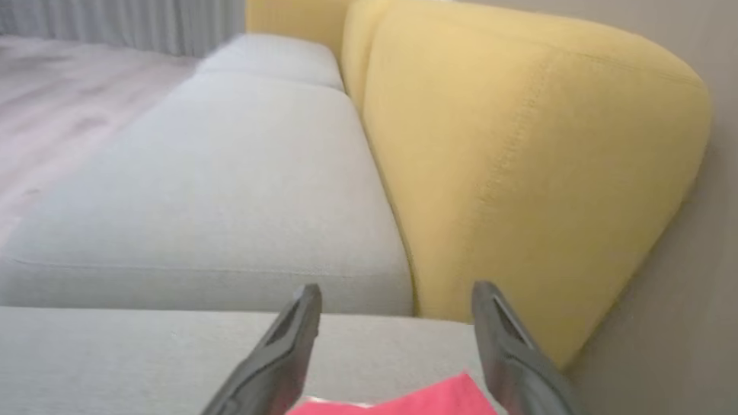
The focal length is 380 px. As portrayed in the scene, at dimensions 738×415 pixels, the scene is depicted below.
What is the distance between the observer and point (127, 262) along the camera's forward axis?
0.471 m

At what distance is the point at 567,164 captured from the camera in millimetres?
421

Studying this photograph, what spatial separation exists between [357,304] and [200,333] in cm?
22.5

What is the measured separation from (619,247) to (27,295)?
75.0 centimetres

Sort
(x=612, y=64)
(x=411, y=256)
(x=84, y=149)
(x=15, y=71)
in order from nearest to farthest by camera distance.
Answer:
1. (x=612, y=64)
2. (x=411, y=256)
3. (x=84, y=149)
4. (x=15, y=71)

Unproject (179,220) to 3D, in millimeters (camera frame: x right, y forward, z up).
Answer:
(-259, 530, -19)

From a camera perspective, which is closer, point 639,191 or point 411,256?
point 639,191

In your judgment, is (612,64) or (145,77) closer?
(612,64)

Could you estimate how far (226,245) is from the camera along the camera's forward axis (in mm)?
509

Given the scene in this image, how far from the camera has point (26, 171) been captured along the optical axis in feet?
4.264

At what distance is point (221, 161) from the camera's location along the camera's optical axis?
699 millimetres

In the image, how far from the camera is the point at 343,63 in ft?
6.933

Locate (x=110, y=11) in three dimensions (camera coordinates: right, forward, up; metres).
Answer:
(-1.968, 3.130, 1.486)

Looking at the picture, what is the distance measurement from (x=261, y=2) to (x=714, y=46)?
2428mm

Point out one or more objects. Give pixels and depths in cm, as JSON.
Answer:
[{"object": "yellow backrest", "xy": [528, 150], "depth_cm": 42.1}]

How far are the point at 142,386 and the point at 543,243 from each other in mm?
451

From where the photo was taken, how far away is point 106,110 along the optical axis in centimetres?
190.5

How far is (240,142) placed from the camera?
787mm
